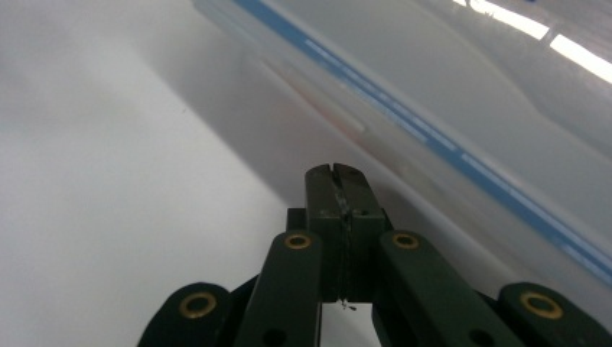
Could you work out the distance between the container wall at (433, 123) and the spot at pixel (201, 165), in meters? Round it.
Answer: 0.10 m
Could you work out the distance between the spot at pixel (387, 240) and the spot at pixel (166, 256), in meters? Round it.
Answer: 0.08 m
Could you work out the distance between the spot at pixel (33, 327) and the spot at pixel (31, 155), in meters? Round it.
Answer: 0.07 m
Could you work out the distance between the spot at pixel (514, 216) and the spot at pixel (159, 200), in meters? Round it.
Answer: 0.13 m
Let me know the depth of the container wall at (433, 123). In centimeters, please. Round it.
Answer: 13 cm
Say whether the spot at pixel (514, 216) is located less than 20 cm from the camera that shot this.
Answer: Yes
